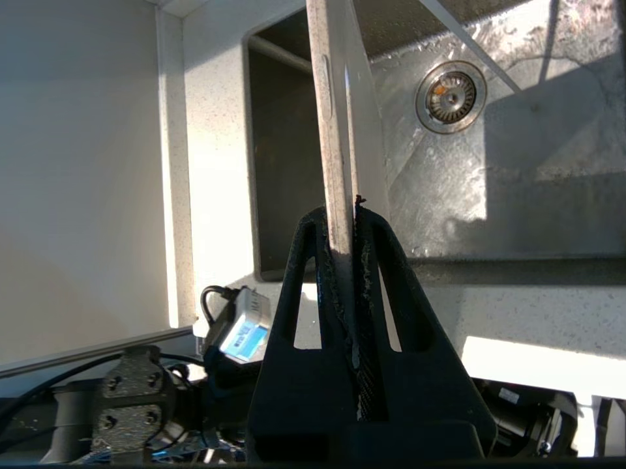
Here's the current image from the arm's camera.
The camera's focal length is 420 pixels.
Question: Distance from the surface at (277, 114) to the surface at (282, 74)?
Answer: ~3.4in

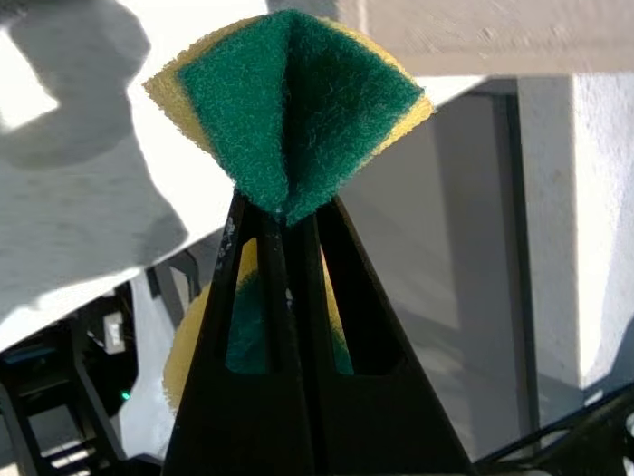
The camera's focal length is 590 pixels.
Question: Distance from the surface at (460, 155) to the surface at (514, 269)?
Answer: ~4.2in

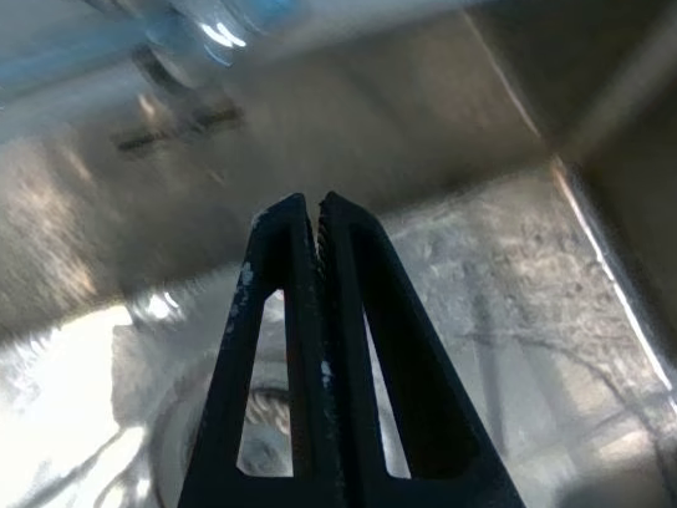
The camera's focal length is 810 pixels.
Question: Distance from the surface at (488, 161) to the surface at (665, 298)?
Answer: ~5.1in

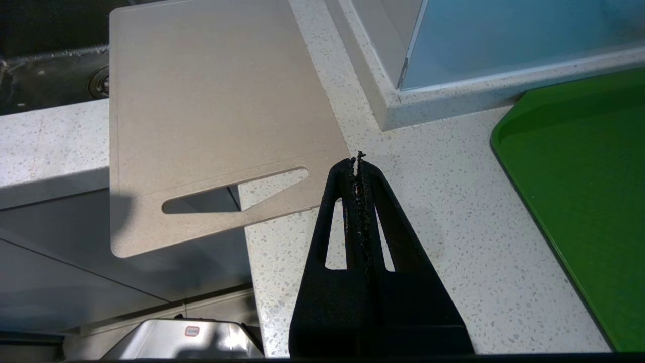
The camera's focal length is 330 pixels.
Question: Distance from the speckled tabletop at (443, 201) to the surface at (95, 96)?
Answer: ~30.2in

